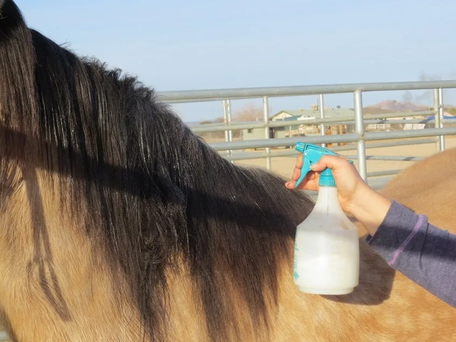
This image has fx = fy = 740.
Input: The spray bottle seen at <324, 236> width? (in m)
Output: roughly 0.11 meters
Input: how long the spray bottle seen at <324, 236> is? (in m)
Output: roughly 0.26 meters
Input: Estimate the physical length of the shirt cuff from the picture. (in m)
Output: roughly 0.09 meters
